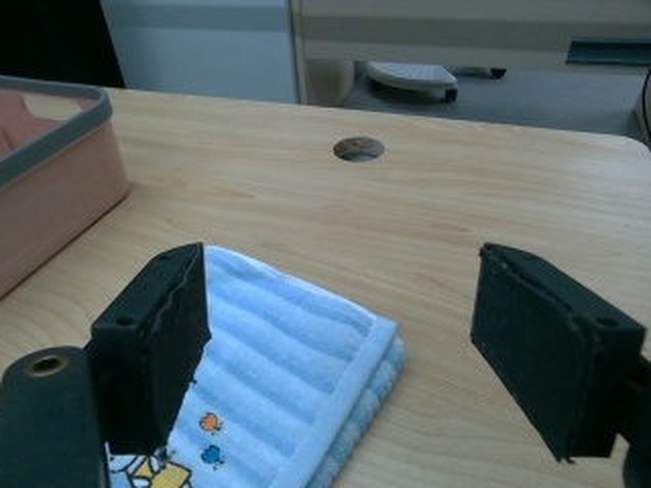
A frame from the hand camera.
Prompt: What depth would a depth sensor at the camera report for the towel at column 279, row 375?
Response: That's 9 inches.

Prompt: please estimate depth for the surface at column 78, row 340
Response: 11 inches, roughly.

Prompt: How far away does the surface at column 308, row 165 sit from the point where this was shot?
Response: It's 16 inches away.

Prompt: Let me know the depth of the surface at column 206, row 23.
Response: Roughly 57 inches from the viewpoint.

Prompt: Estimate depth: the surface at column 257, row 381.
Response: That's 9 inches.

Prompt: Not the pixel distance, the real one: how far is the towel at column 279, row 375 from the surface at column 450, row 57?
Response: Best guess: 52 inches.

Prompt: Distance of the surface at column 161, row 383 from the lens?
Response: Somewhere near 3 inches.

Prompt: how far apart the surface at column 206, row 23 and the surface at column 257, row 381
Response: roughly 59 inches

